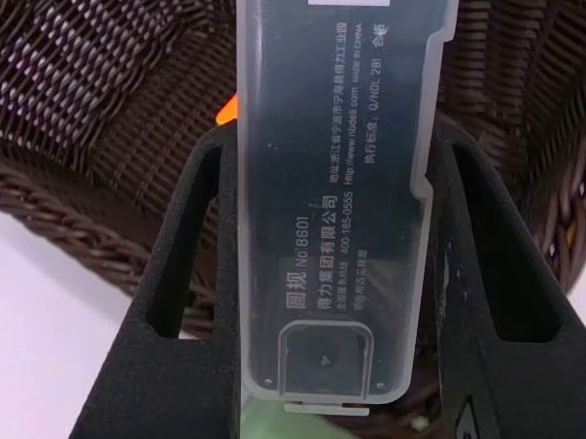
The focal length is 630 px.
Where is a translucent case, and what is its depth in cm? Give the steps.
Position in the image: (346, 108)
Endpoints: (241, 116), (432, 116)
Apparent span = 432 − 241 = 191 px
Real span ≈ 3.1 cm
Depth = focal length × real span ÷ apparent span = 630 × 3.1 ÷ 191 = 10.2 cm
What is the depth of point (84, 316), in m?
0.332
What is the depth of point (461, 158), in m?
0.104
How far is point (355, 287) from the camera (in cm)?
11.4
